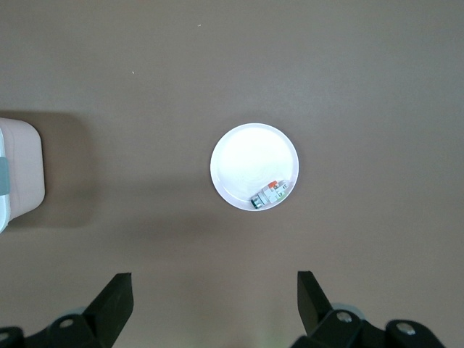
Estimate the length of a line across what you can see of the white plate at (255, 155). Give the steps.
Physical size ≈ 18.3 cm
Opposite edges: (210, 167), (298, 167)
Size in the image = 298 − 210 = 88 px
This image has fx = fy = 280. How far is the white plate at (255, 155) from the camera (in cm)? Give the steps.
Depth = focal length × physical size / size in the image = 280 × 18.3 / 88 = 58.2 cm
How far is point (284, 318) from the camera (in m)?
0.650
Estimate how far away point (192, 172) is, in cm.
60.8
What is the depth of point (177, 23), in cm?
56.5
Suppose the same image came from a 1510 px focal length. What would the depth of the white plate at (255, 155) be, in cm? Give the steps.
Depth = focal length × physical size / size in the image = 1510 × 18.3 / 88 = 314.0 cm
